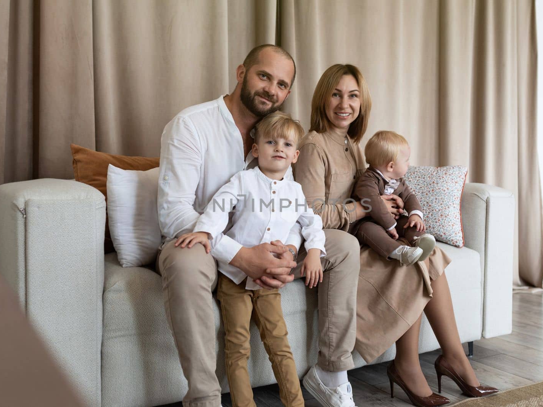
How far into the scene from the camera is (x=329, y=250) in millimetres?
1643

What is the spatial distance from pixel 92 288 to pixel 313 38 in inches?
70.9

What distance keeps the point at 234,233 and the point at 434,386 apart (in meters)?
0.92

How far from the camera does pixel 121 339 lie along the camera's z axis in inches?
57.4

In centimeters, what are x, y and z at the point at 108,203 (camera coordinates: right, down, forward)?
(-53, 0, 169)

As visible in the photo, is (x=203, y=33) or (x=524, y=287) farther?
(x=524, y=287)

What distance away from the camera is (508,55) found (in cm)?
330

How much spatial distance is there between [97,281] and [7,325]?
1.20 metres

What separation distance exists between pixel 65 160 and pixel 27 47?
0.46m

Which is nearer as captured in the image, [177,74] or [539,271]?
[177,74]

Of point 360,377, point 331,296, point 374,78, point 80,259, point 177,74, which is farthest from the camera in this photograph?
point 374,78

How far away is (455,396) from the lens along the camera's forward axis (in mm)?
1732

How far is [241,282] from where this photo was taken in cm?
153

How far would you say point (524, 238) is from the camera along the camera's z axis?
343cm

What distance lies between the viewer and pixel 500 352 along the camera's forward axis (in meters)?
2.16

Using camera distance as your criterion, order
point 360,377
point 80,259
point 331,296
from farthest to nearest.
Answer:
point 360,377
point 331,296
point 80,259

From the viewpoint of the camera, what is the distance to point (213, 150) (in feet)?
5.66

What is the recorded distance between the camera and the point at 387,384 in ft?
6.07

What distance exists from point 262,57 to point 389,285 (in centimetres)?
91

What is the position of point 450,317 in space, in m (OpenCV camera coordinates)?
(0.62, 0.40, 1.79)

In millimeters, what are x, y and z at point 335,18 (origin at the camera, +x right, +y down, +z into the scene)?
(353, -1014, 2819)

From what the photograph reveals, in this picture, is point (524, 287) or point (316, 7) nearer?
point (316, 7)

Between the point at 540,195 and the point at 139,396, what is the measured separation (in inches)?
117
